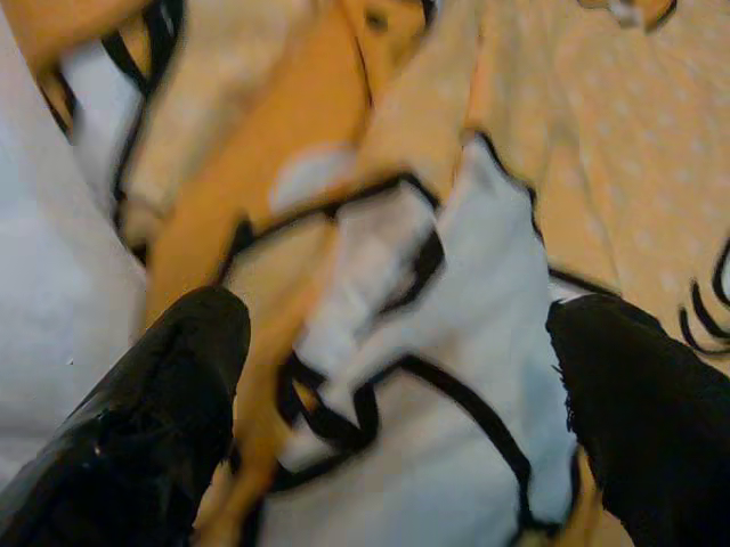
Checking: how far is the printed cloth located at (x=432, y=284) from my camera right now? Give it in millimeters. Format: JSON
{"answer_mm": 125}
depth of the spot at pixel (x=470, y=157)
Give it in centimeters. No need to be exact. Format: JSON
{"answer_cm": 14}
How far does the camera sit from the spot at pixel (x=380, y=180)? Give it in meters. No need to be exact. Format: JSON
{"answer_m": 0.14}
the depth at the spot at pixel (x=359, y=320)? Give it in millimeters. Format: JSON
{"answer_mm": 124}
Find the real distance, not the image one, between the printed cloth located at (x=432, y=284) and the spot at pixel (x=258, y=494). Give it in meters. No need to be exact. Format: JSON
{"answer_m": 0.07}
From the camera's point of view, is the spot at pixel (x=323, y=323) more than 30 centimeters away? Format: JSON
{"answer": false}
